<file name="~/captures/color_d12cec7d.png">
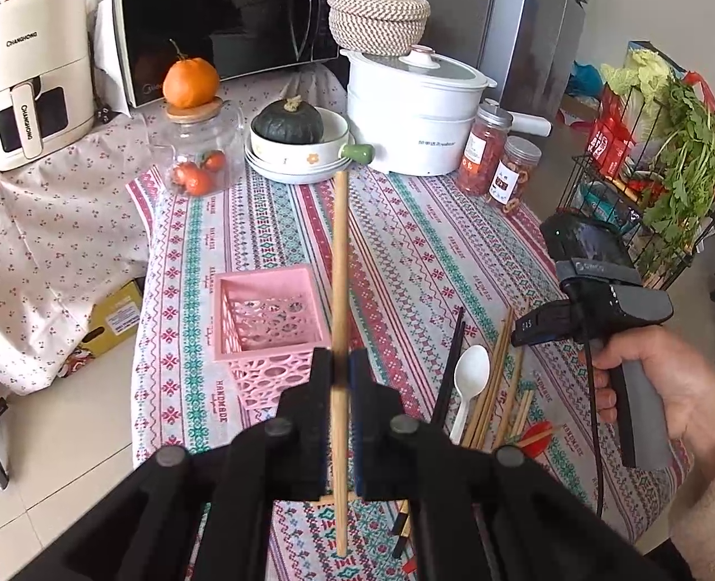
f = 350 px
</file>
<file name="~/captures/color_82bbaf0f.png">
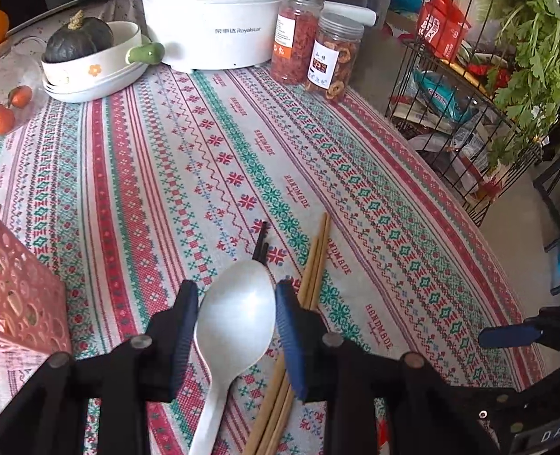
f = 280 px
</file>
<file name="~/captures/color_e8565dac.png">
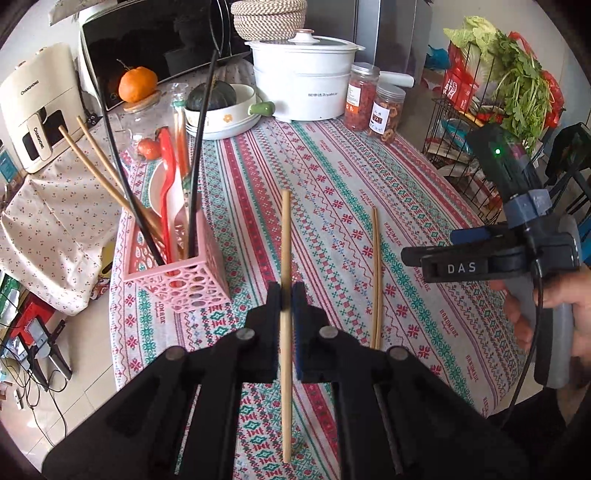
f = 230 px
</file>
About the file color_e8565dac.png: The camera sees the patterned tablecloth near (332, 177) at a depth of 14 inches.
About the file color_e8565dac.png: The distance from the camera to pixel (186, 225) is 8 inches.
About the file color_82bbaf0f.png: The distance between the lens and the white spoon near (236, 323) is 5 inches.
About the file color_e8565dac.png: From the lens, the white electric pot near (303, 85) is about 14 inches away.
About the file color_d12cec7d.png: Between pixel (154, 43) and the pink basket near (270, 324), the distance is 18 inches.
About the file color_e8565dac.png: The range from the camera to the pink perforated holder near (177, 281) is 7 inches.
